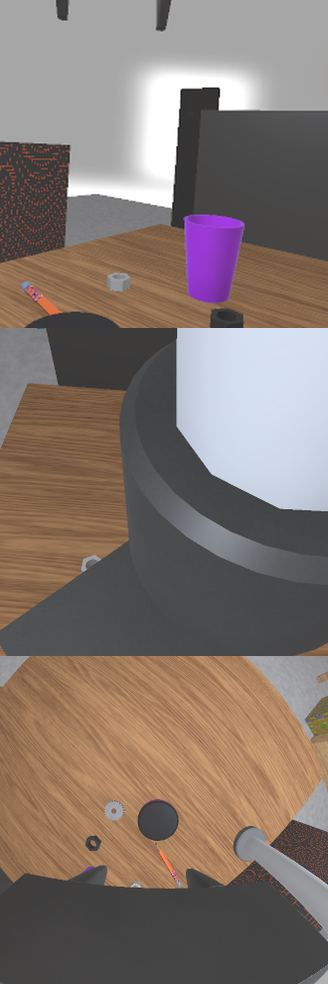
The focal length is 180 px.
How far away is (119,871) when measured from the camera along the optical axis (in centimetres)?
41.6

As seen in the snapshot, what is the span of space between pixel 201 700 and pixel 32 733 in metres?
0.427

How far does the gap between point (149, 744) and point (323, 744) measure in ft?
5.258

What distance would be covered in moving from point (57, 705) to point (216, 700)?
0.385 meters

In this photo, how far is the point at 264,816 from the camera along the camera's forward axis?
411mm

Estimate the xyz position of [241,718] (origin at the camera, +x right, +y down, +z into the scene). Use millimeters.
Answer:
(191, -245, 354)

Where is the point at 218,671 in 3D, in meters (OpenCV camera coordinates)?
(0.148, -0.373, 0.323)

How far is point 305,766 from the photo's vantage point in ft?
1.278

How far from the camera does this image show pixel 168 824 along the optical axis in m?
0.362

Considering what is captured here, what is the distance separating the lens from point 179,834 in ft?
1.328

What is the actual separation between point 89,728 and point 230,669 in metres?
0.393

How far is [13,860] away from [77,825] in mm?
276

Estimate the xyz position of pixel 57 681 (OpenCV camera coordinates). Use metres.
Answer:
(-0.270, -0.362, 0.299)

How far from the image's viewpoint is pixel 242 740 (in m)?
0.367

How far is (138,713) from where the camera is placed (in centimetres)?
34.0

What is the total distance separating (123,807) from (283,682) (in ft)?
6.185

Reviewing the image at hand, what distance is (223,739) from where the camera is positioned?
36.5 cm

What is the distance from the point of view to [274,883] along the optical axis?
2.151 feet
